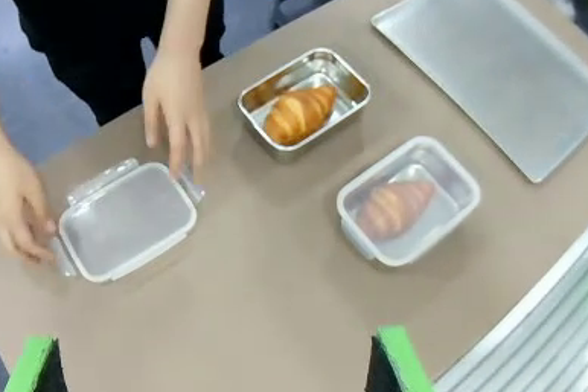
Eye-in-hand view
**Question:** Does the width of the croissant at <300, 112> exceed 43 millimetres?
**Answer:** yes

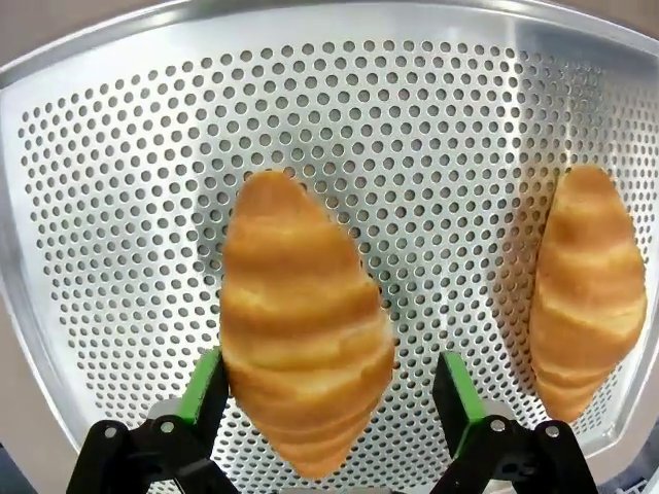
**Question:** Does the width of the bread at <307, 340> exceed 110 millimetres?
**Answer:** no

